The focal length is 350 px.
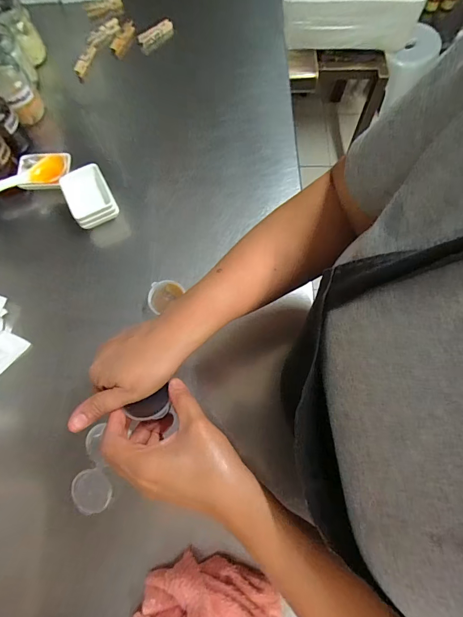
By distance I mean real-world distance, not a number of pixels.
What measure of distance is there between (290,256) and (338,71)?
126.1cm

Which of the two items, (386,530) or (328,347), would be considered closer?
(386,530)

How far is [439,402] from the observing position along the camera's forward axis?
172 mm

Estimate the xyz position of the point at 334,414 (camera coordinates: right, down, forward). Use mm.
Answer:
(69, 71, 231)

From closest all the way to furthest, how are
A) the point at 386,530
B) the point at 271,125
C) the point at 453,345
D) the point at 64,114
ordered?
the point at 453,345
the point at 386,530
the point at 271,125
the point at 64,114

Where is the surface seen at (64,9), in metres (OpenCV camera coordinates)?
(-0.337, -0.602, 0.720)

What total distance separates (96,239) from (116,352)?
0.301 metres

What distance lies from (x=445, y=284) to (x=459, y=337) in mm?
27

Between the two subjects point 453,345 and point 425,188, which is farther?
point 425,188

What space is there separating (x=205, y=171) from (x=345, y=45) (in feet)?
3.333

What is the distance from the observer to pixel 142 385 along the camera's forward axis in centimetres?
31.1

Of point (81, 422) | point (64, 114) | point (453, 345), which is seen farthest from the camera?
point (64, 114)

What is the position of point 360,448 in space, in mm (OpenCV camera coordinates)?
(78, 85, 209)

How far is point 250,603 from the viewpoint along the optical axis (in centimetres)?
34.8

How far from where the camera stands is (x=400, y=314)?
0.193m

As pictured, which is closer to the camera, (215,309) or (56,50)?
(215,309)

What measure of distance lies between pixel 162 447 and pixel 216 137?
52.2 centimetres

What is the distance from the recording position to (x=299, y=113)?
1622 millimetres

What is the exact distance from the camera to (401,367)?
0.190 m

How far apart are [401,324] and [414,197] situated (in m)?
0.074

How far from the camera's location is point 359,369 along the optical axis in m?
0.211

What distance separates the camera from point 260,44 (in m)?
0.886

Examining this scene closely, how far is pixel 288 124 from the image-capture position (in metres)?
0.589
